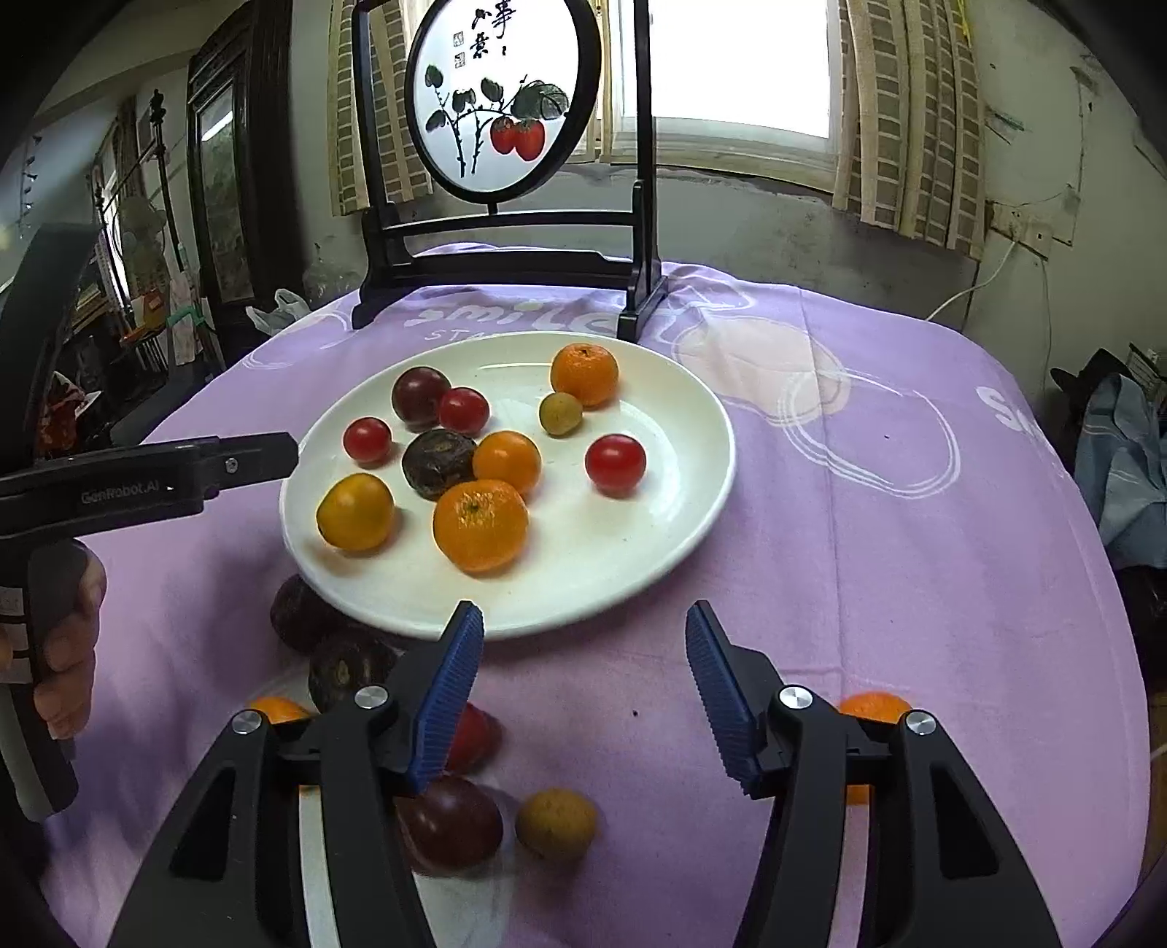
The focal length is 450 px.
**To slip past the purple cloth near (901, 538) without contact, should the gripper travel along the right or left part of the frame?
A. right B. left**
B.

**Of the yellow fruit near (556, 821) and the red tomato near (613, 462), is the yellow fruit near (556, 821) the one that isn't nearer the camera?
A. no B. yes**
A.

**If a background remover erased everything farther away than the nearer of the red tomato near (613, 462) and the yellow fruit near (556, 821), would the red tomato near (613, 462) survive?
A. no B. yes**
A.

